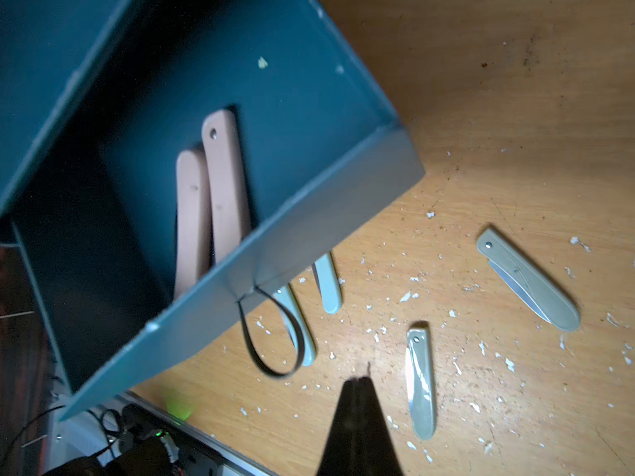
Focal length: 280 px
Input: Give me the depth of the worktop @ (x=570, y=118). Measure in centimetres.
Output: roughly 20.9 centimetres
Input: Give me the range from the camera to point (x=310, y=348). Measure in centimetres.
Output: roughly 31.7 centimetres
